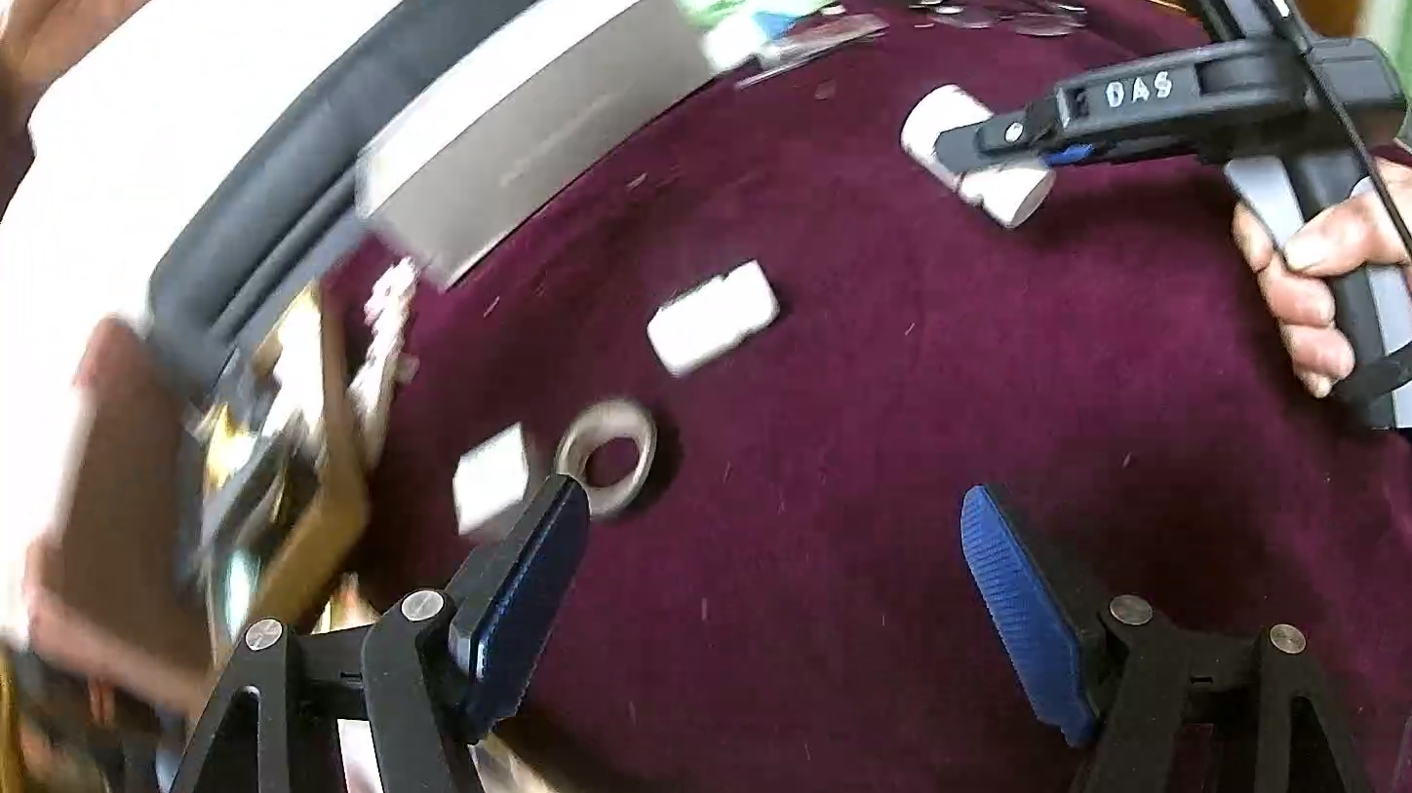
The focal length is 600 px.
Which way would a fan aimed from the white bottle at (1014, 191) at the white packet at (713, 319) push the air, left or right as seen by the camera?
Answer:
Left.
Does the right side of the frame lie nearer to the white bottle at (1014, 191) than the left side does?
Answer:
Yes.
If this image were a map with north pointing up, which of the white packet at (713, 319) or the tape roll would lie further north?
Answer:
The white packet.
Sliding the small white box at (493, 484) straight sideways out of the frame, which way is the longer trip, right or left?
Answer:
Right.
